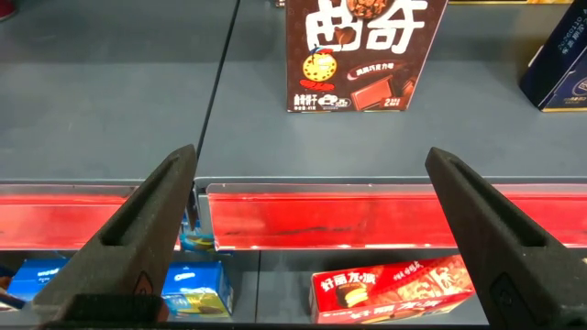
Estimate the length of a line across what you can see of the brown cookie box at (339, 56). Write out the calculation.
Physical size ≈ 8.7 cm
Opposite edges: (286, 56), (426, 56)
Size in the image = 426 - 286 = 140 px
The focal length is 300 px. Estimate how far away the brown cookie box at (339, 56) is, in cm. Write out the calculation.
Depth = focal length × physical size / size in the image = 300 × 8.7 / 140 = 18.6 cm
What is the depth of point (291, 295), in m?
0.545
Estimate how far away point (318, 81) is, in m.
0.199
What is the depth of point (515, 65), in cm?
25.6
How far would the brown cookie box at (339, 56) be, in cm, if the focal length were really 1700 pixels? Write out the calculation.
Depth = focal length × physical size / size in the image = 1700 × 8.7 / 140 = 105.6 cm
